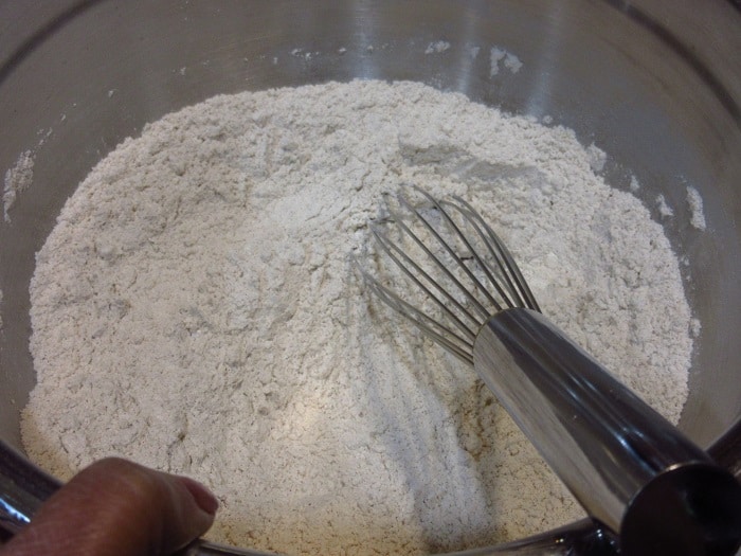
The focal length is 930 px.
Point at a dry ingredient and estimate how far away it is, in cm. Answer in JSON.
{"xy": [297, 336], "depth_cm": 34.5}
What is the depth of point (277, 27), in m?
0.383
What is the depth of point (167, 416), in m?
0.320
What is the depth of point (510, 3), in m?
0.370
